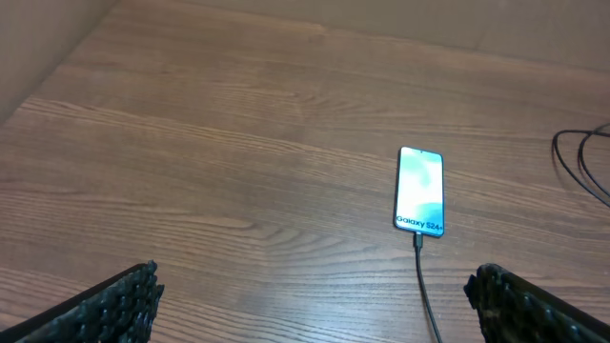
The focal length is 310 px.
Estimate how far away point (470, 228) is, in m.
0.477
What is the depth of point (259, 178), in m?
0.497
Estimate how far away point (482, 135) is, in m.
0.587
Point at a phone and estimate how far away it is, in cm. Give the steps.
Pixel: (420, 204)
Opposite edges: (396, 191), (442, 191)
Apparent size = 442 - 396 = 46 px
Physical size ≈ 7.6 cm
Distance = focal length * physical size / apparent size = 310 * 7.6 / 46 = 51.2 cm
